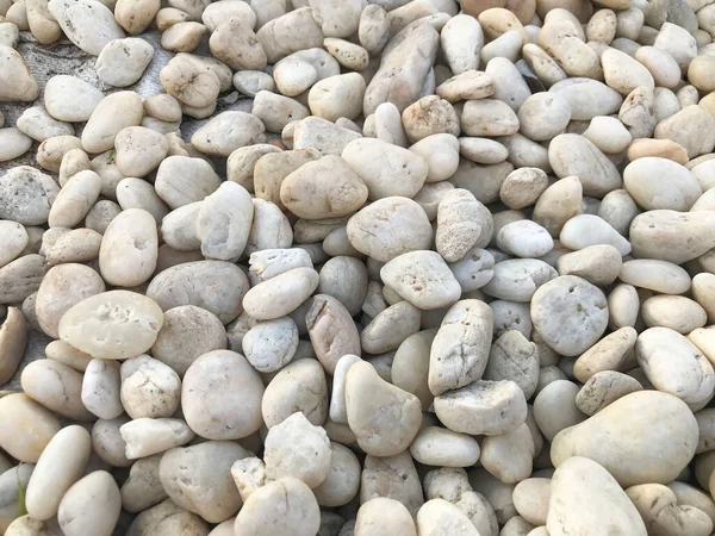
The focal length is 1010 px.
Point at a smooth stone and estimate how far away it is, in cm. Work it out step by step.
Pixel: (632, 436)
Edges: (552, 447), (697, 432)
Size in the image = sqrt((697 - 552)^2 + (447 - 432)^2) = 146 px
Real size: about 6.2 cm
Depth = focal length * real size / size in the image = 1010 * 6.2 / 146 = 42.9 cm
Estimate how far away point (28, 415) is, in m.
0.452
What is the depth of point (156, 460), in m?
0.450
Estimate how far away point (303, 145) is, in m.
0.539
